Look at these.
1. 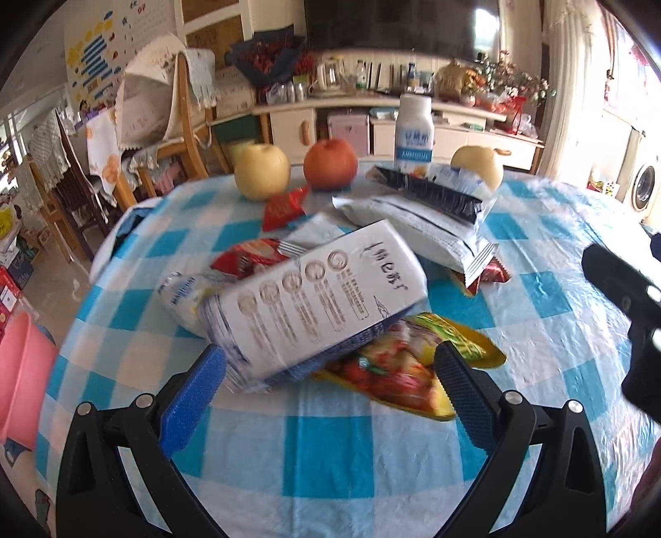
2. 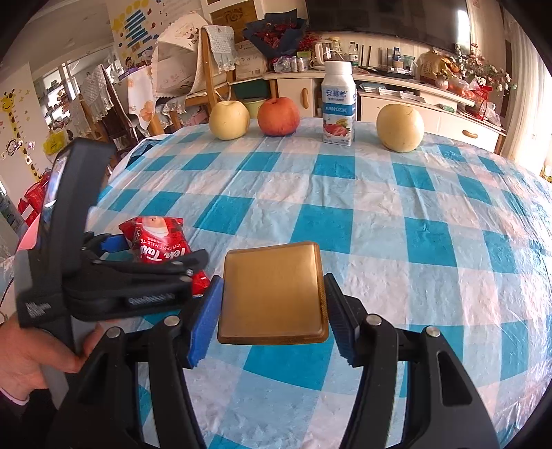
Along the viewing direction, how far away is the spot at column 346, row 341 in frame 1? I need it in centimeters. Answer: 13.5 cm
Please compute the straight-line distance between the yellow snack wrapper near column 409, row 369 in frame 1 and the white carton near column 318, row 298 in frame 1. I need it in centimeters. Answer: 6.5 cm
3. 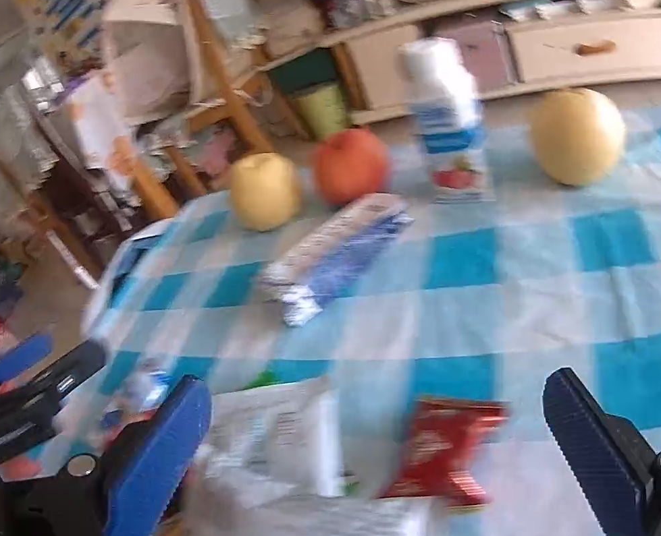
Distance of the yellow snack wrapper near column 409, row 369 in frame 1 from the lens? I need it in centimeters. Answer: 13.2 cm
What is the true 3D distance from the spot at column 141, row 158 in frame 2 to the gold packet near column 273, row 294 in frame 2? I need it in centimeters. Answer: 48.8 cm
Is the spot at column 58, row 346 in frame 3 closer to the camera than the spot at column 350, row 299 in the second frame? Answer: No
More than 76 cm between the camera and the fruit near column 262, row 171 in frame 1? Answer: No
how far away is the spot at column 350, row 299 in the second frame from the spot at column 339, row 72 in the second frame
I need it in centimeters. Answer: 30.0 cm
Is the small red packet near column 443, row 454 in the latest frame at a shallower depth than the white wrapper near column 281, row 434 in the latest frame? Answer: Yes
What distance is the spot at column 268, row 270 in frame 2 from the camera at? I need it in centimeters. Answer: 11.8 cm
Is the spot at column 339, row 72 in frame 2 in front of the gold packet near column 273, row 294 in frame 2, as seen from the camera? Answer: No
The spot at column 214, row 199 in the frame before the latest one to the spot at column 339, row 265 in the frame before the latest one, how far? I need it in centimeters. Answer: 17.0 cm
